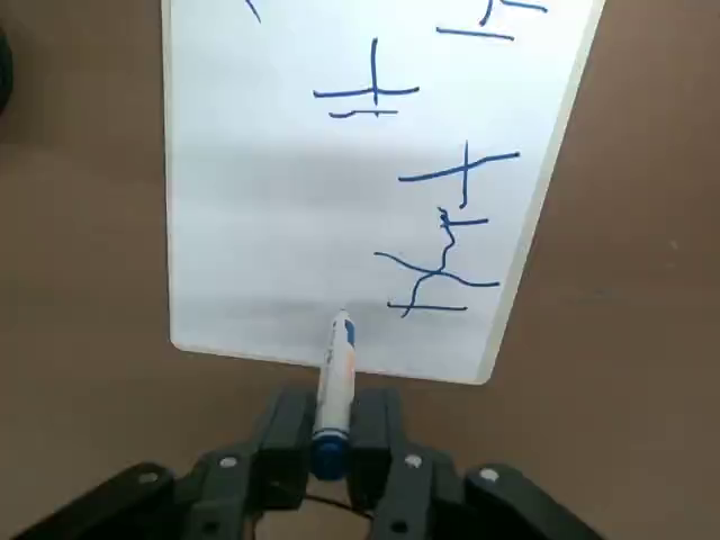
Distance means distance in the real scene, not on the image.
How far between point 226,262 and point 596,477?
0.329 m

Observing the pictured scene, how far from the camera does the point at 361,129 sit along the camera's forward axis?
0.792 ft

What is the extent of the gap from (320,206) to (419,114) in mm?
76

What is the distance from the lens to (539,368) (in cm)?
30.4

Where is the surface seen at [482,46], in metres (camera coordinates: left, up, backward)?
(-0.062, 0.119, -0.225)

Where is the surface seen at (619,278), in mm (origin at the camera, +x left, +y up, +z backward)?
(-164, -2, -277)

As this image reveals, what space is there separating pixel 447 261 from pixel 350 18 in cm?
14.5

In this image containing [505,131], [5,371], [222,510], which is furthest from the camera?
[5,371]

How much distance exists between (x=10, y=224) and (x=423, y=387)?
0.285m

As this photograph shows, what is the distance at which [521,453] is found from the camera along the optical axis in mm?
335

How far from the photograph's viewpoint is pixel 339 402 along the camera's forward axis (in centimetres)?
14.3

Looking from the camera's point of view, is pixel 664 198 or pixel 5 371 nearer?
pixel 664 198

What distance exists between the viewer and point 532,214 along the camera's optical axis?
0.260 m

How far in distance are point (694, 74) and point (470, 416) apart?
0.821ft

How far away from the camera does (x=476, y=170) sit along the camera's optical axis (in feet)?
0.821

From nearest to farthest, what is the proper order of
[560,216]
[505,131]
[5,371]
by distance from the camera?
1. [505,131]
2. [560,216]
3. [5,371]

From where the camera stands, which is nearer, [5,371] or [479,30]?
[479,30]

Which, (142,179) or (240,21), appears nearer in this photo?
(240,21)

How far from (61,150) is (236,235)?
10.9 cm

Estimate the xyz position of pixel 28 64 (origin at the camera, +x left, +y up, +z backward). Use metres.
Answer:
(0.178, 0.112, -0.230)

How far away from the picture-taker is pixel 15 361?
30.2 centimetres

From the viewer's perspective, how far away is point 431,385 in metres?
0.309

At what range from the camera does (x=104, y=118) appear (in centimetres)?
24.0
